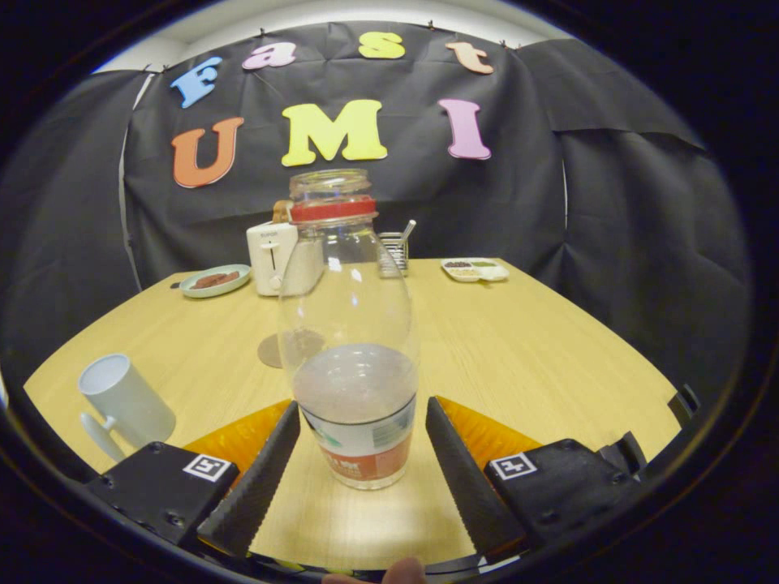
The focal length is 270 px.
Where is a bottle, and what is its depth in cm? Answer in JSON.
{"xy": [348, 335], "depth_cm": 9.4}
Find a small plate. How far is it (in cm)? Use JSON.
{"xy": [485, 268], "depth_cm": 53.9}
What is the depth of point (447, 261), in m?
0.609
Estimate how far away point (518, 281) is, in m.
0.495
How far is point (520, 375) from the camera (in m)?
0.243
